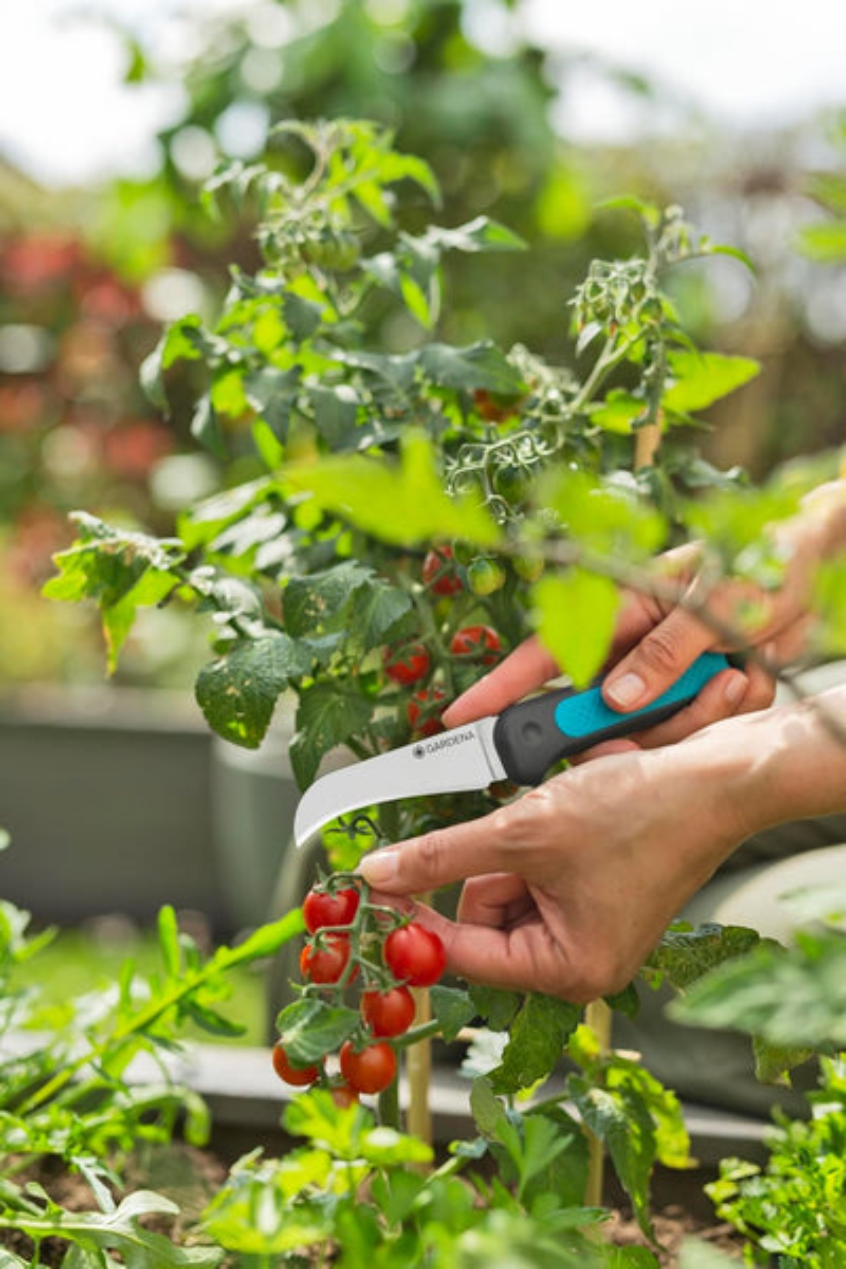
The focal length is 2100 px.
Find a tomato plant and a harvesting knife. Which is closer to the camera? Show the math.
Tomato plant: pixel (385, 578), depth ≈ 93.7 cm
Harvesting knife: pixel (493, 749), depth ≈ 84.2 cm
Comparison: 84.2 < 93.7
Closer to the camera: harvesting knife
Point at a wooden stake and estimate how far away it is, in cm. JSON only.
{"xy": [595, 1145], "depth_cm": 95.2}
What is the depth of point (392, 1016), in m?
0.780
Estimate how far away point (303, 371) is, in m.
0.963
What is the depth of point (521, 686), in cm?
86.7
